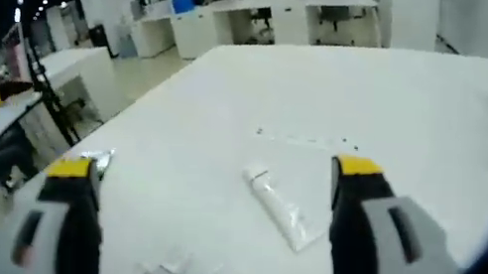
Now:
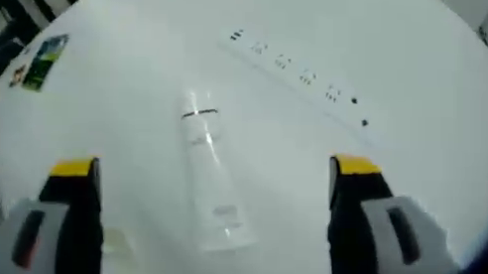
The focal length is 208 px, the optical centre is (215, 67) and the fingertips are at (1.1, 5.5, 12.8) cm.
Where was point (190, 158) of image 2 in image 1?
[264, 201]
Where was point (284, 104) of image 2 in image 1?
[305, 156]
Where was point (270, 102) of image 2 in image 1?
[297, 157]
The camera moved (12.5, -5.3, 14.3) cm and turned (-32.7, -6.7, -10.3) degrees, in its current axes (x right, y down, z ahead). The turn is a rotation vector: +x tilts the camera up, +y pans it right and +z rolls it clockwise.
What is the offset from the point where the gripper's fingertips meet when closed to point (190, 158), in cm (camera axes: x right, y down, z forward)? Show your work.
In image 1: (264, 201)
Lens distortion: too large to triangulate
Depth by eye ≈ 21.6 cm
Right of the camera ≈ -2.8 cm
Down from the camera ≈ 10.1 cm
From the fingertips = (right, down, depth) − fingertips = (-2.8, 10.1, 21.6) − (1.1, 5.5, 12.8) = (-3.9, 4.6, 8.8) cm
If I closed now, would that point be between the fingertips? no
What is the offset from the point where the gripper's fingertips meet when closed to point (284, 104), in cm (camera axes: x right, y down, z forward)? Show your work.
In image 1: (305, 156)
Lens distortion: too large to triangulate
Depth by eye ≈ 24.1 cm
Right of the camera ≈ 8.3 cm
Down from the camera ≈ 4.5 cm
From the fingertips = (right, down, depth) − fingertips = (8.3, 4.5, 24.1) − (1.1, 5.5, 12.8) = (7.2, -1.0, 11.3) cm
If I closed now, would that point be between the fingertips? no
